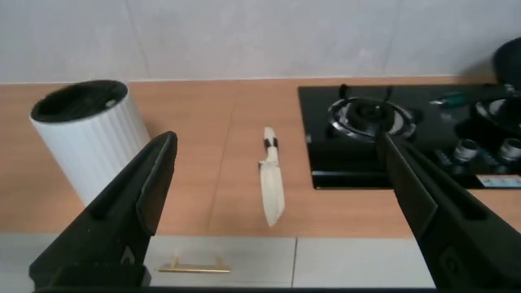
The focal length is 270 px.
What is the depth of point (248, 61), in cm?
86.5
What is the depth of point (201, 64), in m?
0.875
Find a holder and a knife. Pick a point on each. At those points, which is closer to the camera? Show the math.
Holder: pixel (94, 134), depth ~ 38.6 cm
Knife: pixel (271, 187), depth ~ 51.2 cm
Comparison: 38.6 < 51.2
Closer: holder
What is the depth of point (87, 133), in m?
0.379
